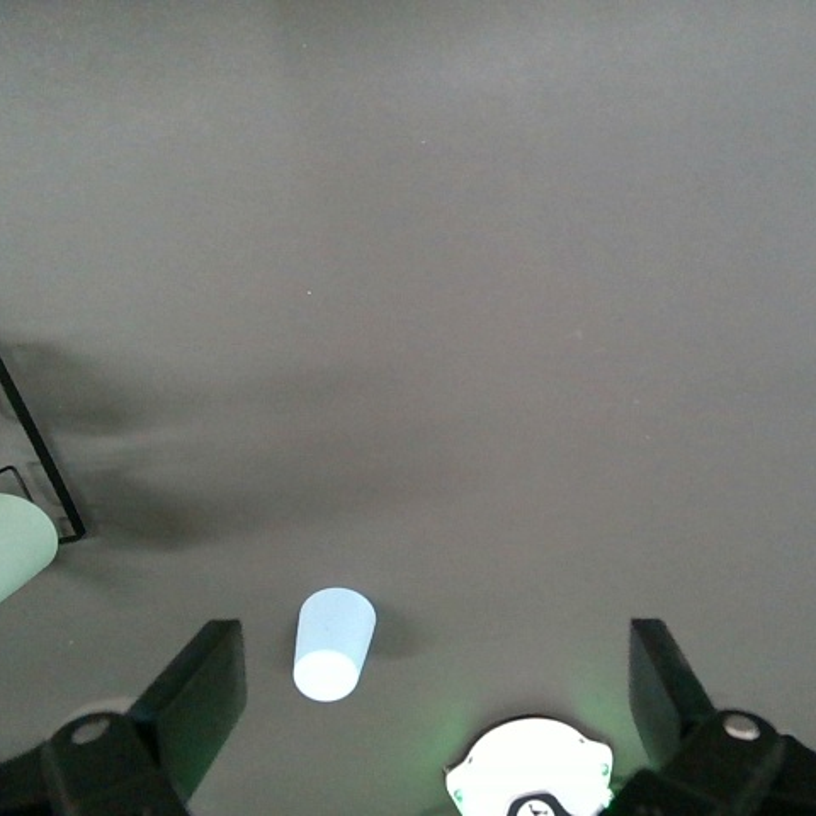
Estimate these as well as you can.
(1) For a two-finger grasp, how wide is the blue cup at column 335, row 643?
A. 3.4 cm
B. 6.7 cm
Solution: B.
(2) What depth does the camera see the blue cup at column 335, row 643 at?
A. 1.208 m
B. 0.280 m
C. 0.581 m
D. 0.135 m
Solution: C.
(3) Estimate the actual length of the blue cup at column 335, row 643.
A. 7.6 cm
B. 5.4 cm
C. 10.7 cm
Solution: C.
